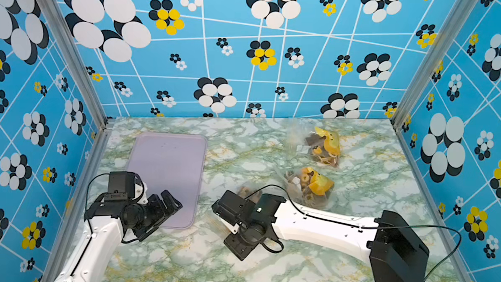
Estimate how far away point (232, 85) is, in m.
1.149
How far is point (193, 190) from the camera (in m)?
1.044
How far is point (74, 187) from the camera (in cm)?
108.2
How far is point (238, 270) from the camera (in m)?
0.866
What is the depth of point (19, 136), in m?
0.799
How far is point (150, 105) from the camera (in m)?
1.219
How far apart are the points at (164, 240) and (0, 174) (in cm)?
45.1
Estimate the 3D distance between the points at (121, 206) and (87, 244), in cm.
10.9
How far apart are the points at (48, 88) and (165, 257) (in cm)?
61.3
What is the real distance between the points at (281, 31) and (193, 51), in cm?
29.9
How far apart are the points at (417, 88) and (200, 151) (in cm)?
81.8
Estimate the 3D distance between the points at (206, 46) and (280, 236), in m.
0.688
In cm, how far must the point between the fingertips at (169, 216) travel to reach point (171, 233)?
10.4
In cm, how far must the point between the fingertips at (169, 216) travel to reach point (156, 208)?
10.4
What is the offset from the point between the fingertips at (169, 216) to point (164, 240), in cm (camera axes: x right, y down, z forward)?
-2.9, 8.7, 6.3
